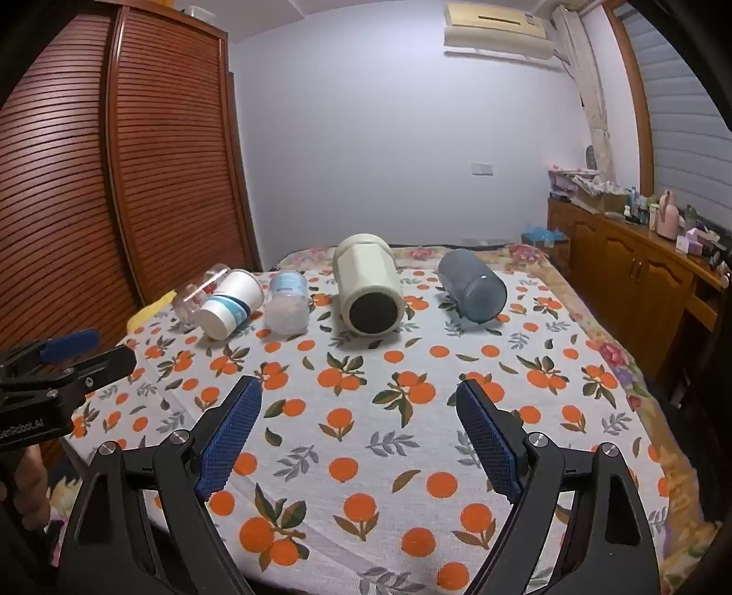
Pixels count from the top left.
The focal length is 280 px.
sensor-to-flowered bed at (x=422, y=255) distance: 138 cm
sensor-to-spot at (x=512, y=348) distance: 27 cm
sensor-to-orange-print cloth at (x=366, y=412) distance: 22 cm
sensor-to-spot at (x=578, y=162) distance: 158 cm
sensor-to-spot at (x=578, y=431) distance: 16 cm
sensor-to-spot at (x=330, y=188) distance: 215 cm
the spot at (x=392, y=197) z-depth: 210 cm
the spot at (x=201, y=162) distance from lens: 98 cm
